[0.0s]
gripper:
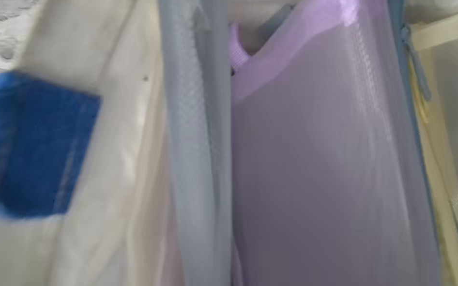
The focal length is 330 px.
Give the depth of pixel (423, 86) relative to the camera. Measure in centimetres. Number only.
15.0
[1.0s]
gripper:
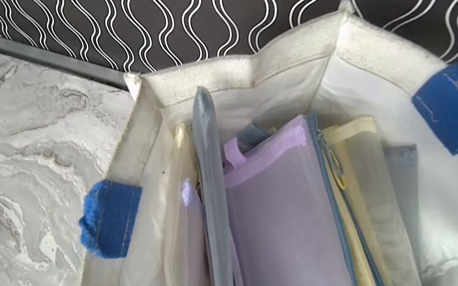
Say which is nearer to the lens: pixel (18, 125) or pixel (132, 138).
pixel (132, 138)
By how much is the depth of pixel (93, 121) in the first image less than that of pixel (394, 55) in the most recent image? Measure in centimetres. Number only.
9.2
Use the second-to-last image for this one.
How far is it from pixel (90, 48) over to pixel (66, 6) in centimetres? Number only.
1.2
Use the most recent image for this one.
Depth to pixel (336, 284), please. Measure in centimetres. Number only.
19.8
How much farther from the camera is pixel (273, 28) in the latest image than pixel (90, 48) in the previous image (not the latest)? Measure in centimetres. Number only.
24.6
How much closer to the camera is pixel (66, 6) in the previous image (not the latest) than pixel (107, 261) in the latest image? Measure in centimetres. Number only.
6.9
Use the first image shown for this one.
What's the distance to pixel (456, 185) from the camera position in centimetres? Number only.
14.8
